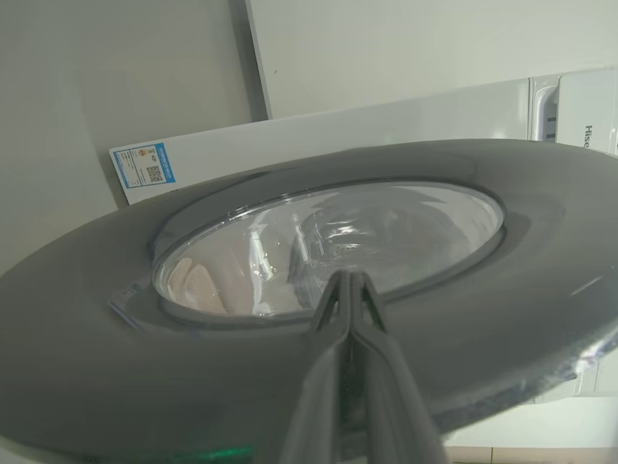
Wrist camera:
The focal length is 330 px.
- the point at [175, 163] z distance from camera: 53.4 cm
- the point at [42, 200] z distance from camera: 52.8 cm
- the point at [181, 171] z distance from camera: 53.5 cm
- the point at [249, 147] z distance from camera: 49.9 cm
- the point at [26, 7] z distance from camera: 53.4 cm
